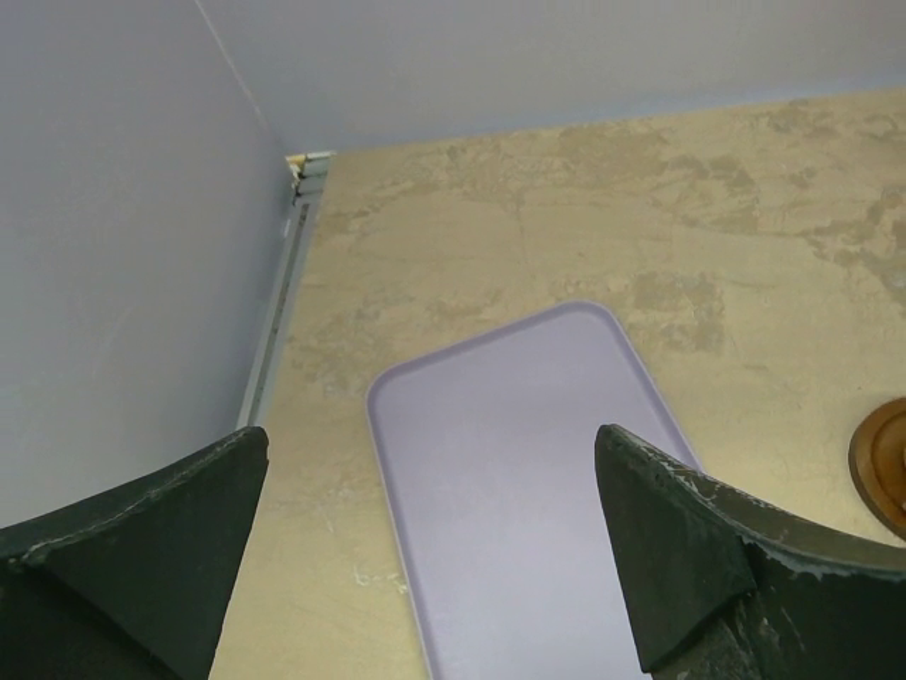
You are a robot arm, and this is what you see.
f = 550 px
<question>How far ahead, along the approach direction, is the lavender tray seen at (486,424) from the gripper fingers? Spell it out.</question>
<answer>seventeen centimetres</answer>
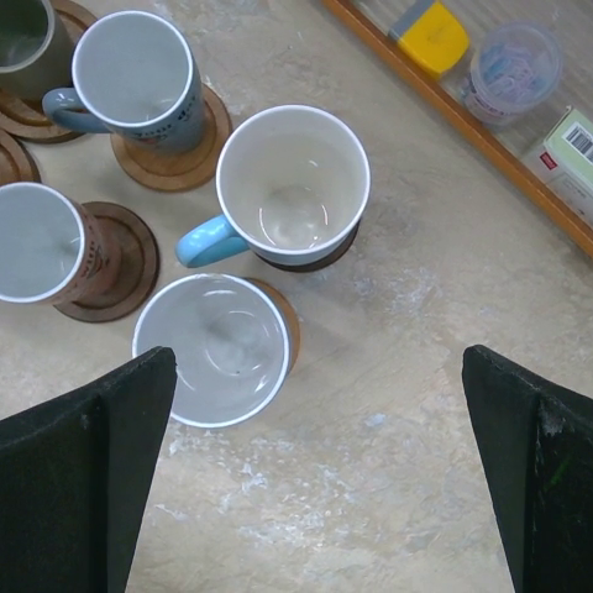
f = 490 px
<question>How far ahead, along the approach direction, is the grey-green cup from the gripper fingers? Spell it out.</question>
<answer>twenty-eight centimetres</answer>
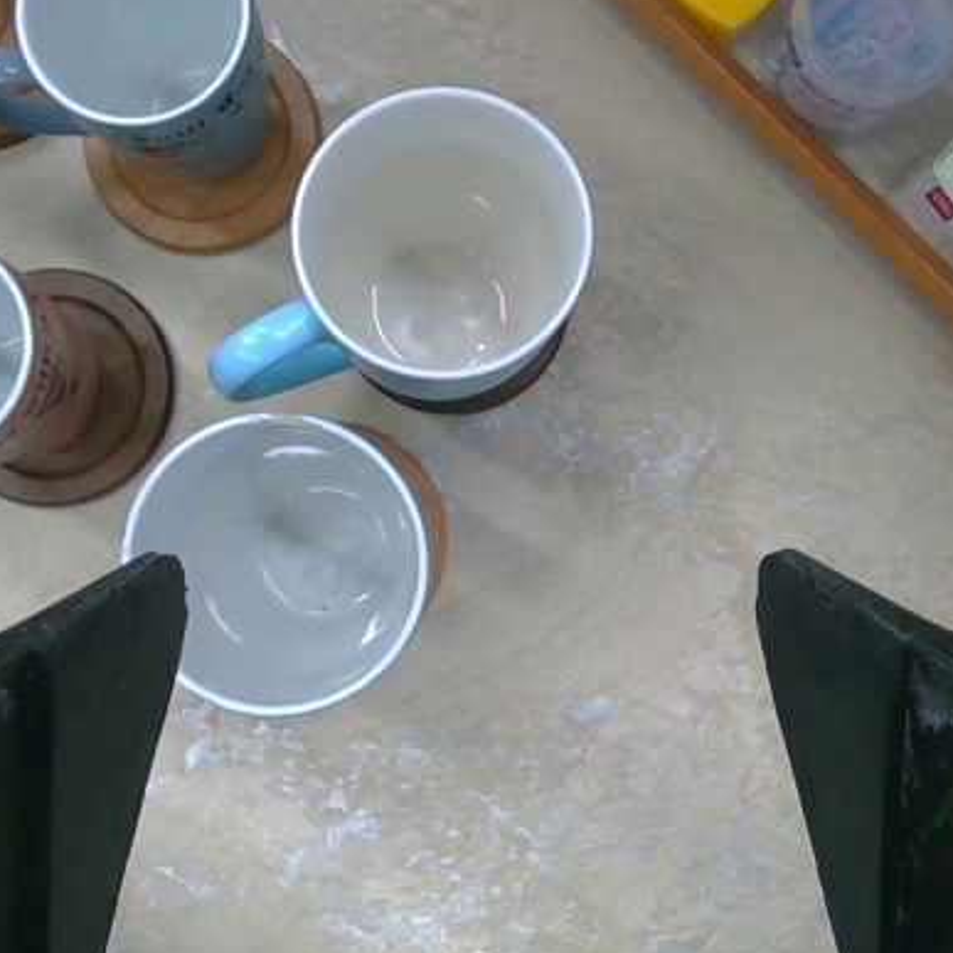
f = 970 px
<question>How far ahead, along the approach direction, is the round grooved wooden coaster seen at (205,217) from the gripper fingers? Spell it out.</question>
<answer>twenty-two centimetres</answer>
